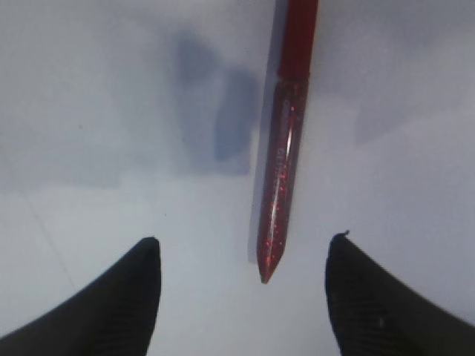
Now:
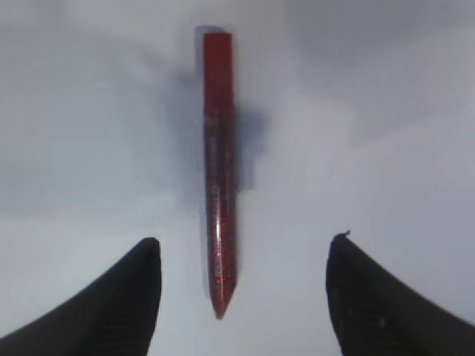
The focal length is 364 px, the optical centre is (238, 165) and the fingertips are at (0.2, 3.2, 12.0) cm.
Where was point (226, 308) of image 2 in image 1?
[272, 272]
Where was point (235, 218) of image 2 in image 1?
[293, 186]
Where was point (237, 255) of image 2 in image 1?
[287, 222]
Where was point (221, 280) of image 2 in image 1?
[271, 245]
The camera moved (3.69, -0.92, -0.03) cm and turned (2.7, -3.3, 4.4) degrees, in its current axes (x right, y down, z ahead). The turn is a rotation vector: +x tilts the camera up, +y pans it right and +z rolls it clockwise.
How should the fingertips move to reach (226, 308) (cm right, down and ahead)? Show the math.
In image 1: (272, 272)
Lens distortion: small
Corrected for the turn = (272, 272) rotated by (-2.7, 3.3, -4.4) degrees = (303, 288)
Parallax in x = 303 - 226 = 77 px
Pixels from centre = 303 - 238 = 65 px
Depth = (focal length × move right - pixels from centre × move ahead) / parallax = (364 × 3.69 - 65 × (-0.03)) / 77 = (1343.16 - (-1.95)) / 77 = 1345.11 / 77 = 17.5 cm
Right of the camera ≈ -0.5 cm
Down from the camera ≈ 6.7 cm
From the fingertips = (right, down, depth) - fingertips = (-0.5, 6.7, 17.5) - (0.2, 3.2, 12.0) = (-0.7, 3.5, 5.5) cm
Between the fingers? no
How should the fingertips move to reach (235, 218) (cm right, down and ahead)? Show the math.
In image 1: (293, 186)
Lens distortion: small
Corrected for the turn = (293, 186) rotated by (-2.7, 3.3, -4.4) degrees = (317, 198)
Parallax in x = 317 - 235 = 82 px
Pixels from centre = 317 - 238 = 79 px
Depth = (focal length × move right - pixels from centre × move ahead) / parallax = (364 × 3.69 - 79 × (-0.03)) / 82 = (1343.16 - (-2.37)) / 82 = 1345.53 / 82 = 16.4 cm
Right of the camera = (x - centre x) × depth / focal length = (235 - 238) × 16.4 / 364 = -0.1 cm
Down from the camera = (y - centre y) × depth / focal length = (218 - 165) × 16.4 / 364 = 2.4 cm
From the fingertips = (right, down, depth) - fingertips = (-0.1, 2.4, 16.4) - (0.2, 3.2, 12.0) = (-0.3, -0.8, 4.4) cm
Between the fingers? no
